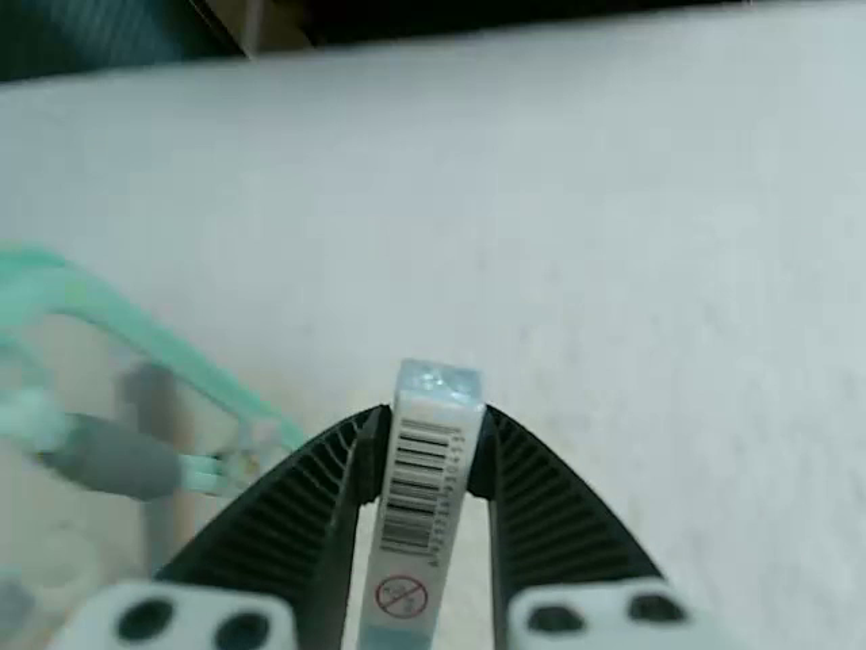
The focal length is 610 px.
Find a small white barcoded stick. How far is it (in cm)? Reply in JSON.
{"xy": [413, 503], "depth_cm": 13.3}
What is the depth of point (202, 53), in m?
1.21
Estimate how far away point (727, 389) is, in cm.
32.6
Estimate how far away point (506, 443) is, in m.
0.12
